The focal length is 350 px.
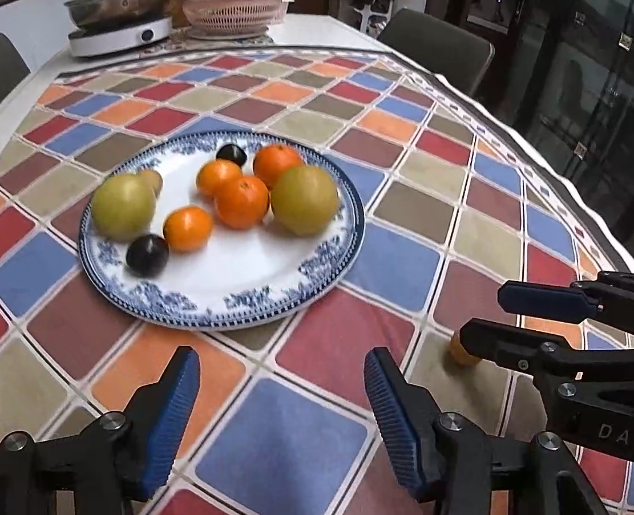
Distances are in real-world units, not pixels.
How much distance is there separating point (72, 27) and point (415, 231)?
1978 millimetres

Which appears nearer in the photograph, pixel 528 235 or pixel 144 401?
pixel 144 401

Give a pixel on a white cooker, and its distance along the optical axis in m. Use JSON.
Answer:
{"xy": [121, 37], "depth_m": 0.523}

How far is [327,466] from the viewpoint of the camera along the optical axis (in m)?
0.15

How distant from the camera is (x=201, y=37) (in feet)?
2.08

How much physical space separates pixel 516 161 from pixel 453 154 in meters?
0.12

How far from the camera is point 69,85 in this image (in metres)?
0.45

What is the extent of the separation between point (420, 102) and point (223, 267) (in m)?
0.43

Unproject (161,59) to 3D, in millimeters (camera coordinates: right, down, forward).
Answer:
(-281, -376, 534)

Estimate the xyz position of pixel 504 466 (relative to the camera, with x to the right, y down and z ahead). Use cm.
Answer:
(4.8, 5.0, 6.6)

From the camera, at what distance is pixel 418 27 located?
0.73 metres

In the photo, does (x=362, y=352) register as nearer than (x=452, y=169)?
Yes

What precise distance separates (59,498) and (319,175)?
25.7cm

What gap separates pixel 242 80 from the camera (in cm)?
46.9

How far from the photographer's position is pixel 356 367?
196 mm

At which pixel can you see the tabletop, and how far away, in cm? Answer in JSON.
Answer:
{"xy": [320, 29], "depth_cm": 81.5}

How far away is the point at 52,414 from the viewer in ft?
0.46

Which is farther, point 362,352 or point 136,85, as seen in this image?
point 136,85

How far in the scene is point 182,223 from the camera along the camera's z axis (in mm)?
214
